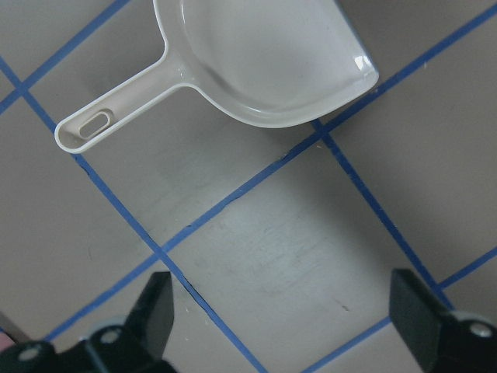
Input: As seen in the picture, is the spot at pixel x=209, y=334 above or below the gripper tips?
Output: In the picture, the spot at pixel x=209, y=334 is below the gripper tips.
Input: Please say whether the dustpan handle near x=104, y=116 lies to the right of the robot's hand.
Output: no
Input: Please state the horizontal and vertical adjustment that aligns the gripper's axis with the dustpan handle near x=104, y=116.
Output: You'd move 15.8 cm to the left and 6.5 cm up.
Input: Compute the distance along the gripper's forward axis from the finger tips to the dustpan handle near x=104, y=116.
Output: 19.7 cm in the pointing direction.
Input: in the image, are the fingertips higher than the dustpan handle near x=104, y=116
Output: No.
